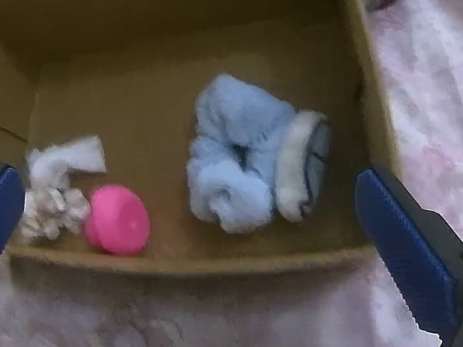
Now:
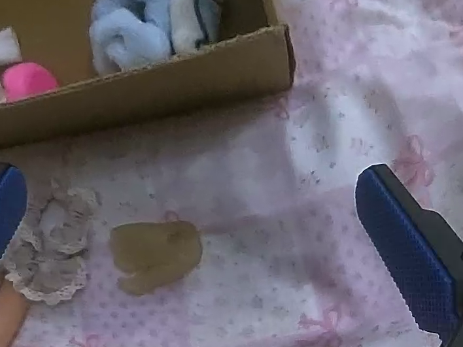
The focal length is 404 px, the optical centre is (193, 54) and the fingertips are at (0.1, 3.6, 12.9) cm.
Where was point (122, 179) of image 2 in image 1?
[207, 319]
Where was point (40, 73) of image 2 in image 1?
[131, 203]
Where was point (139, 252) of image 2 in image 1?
out of view
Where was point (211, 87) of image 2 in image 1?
[315, 261]
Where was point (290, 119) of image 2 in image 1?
[378, 284]
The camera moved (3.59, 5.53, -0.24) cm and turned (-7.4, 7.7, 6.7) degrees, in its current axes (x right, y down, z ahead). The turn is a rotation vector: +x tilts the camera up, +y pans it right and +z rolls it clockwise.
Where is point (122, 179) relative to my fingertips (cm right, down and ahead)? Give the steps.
In image 1: (207, 319)
Lens distortion: too large to triangulate
Estimated depth ≈ 21.3 cm
Right of the camera ≈ -3.9 cm
Down from the camera ≈ 6.9 cm
Offset = (right, down, depth) - fingertips = (-3.9, 6.9, 21.3) - (0.1, 3.6, 12.9) = (-4.0, 3.3, 8.4) cm
Is that point where the fingertips would close? no
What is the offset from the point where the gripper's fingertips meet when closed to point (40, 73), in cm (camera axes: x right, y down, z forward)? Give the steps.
In image 1: (131, 203)
Lens distortion: too large to triangulate
Estimated depth ≈ 24.9 cm
Right of the camera ≈ -9.9 cm
Down from the camera ≈ 1.2 cm
Offset = (right, down, depth) - fingertips = (-9.9, 1.2, 24.9) - (0.1, 3.6, 12.9) = (-10.0, -2.4, 12.0) cm
Is that point where the fingertips would close? no
